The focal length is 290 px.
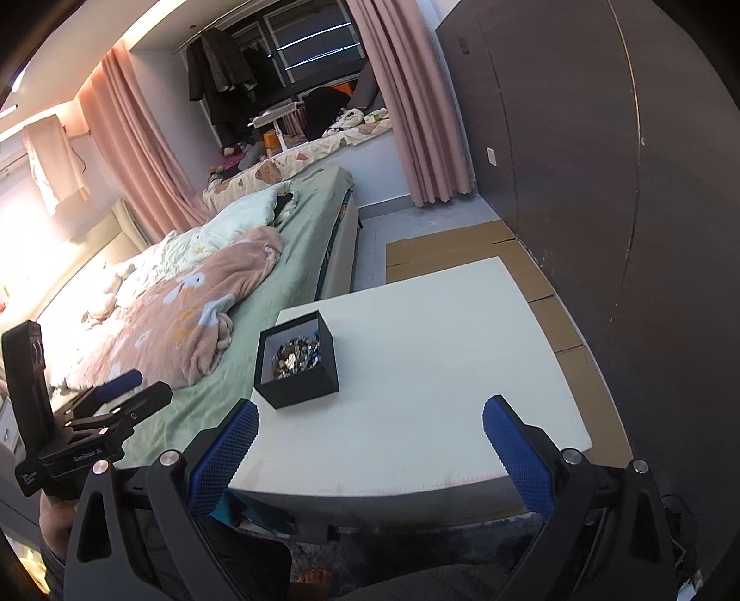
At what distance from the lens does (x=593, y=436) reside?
0.536m

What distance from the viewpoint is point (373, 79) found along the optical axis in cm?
147.0

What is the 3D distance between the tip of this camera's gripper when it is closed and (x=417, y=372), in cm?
24.9

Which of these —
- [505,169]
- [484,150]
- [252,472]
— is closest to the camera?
[252,472]

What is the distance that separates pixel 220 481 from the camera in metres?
0.074

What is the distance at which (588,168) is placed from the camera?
0.495m

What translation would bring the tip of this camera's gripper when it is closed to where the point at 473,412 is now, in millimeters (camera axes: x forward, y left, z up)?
(168, -117, -72)

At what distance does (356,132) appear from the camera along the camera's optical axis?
1564mm

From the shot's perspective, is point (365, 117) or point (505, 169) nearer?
point (505, 169)

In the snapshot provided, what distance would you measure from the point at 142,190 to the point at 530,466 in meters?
2.711

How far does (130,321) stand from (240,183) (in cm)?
134.0

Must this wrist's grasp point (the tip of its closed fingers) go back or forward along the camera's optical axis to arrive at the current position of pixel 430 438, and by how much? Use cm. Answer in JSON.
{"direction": "forward", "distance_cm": 16.3}

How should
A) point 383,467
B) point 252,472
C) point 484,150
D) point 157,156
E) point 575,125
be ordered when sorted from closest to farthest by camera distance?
point 383,467, point 252,472, point 575,125, point 484,150, point 157,156

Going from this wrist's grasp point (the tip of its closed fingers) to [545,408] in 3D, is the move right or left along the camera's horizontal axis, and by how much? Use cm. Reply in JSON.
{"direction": "right", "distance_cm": 19.4}

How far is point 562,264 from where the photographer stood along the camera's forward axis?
83.6cm

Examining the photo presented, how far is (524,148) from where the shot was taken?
828 millimetres

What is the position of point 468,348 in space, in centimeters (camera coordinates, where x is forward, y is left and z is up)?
(36.5, -13.3, -4.2)

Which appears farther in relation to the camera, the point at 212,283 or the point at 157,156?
the point at 157,156

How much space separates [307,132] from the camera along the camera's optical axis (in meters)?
1.711

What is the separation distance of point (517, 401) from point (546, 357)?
0.072 metres

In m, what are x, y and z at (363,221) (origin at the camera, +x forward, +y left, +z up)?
(1.964, 0.047, 0.681)

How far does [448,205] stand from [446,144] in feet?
1.391

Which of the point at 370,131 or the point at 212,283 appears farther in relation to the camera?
the point at 370,131

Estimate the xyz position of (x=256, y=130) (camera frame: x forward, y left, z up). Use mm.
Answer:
(2141, 1081, 1784)

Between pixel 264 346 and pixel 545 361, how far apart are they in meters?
0.404

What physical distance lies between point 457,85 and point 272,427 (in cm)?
189.1

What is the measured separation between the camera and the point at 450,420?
0.300 m
